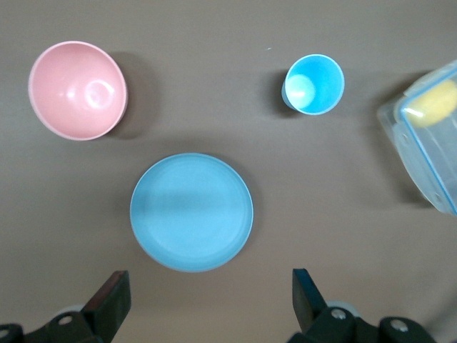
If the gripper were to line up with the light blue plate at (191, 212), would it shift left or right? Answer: Left.
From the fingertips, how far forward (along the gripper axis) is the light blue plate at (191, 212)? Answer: About 30.6 centimetres.
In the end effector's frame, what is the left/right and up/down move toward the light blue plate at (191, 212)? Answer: Left: 5.3 centimetres, then down: 4.4 centimetres.
